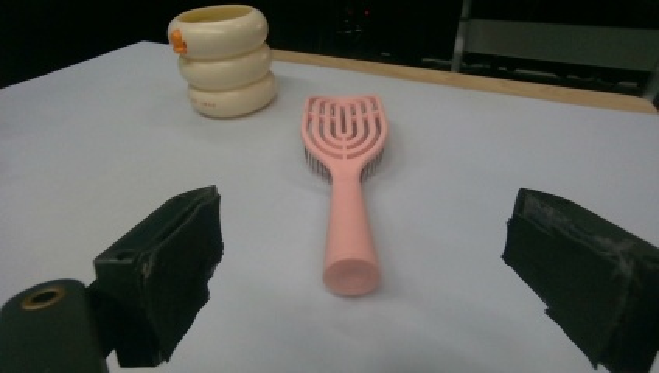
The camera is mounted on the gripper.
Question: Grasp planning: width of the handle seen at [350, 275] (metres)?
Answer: 0.025 m.

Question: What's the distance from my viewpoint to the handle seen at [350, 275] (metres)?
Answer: 0.178 m.

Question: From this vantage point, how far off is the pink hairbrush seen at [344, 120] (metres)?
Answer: 0.299 m.

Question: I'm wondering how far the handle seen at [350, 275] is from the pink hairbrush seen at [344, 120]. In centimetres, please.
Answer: 16.1 cm.

